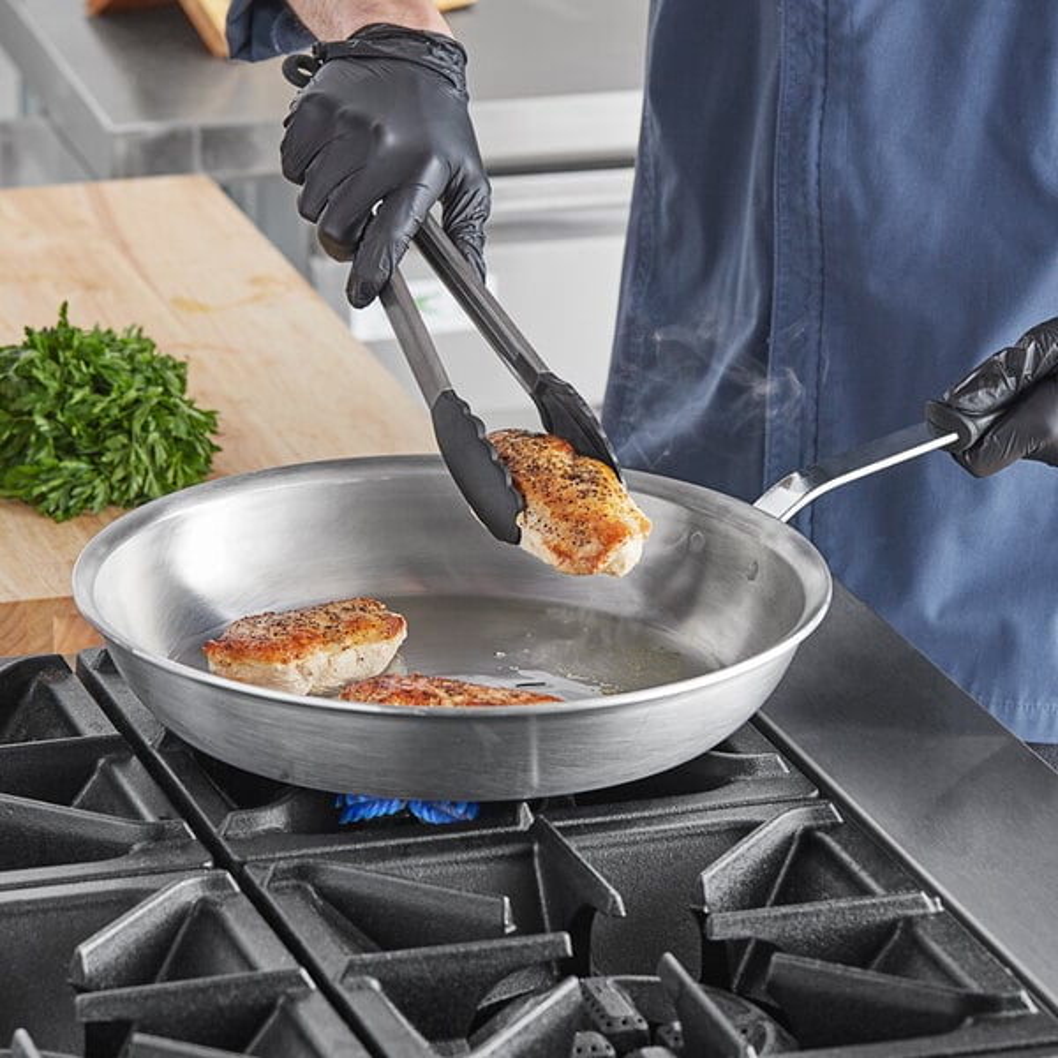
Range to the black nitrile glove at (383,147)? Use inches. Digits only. 58.6
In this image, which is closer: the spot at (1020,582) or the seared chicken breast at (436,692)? seared chicken breast at (436,692)
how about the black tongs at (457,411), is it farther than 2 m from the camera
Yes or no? No
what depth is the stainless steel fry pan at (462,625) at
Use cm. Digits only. 144.2
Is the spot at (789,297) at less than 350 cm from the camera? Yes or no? Yes
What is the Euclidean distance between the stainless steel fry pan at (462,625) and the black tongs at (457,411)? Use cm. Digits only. 12.6
